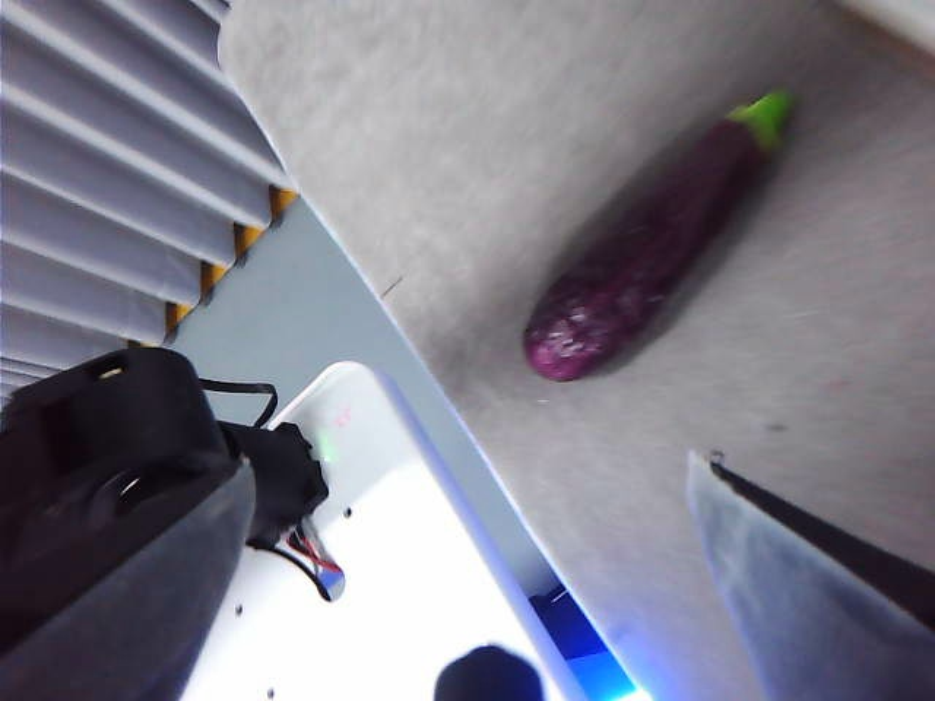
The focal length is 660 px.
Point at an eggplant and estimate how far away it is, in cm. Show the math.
Position in the image: (643, 241)
Endpoints: (535, 369), (788, 116)
Size in pixels = √((788 − 535)² + (369 − 116)²) = 358 px
Physical size ≈ 16.3 cm
Depth = focal length × physical size / size in pixels = 660 × 16.3 / 358 = 30.1 cm
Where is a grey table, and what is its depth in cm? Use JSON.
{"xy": [482, 133], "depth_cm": 38.5}
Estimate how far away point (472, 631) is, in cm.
31.8
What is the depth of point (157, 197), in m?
1.428
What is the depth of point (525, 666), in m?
0.303
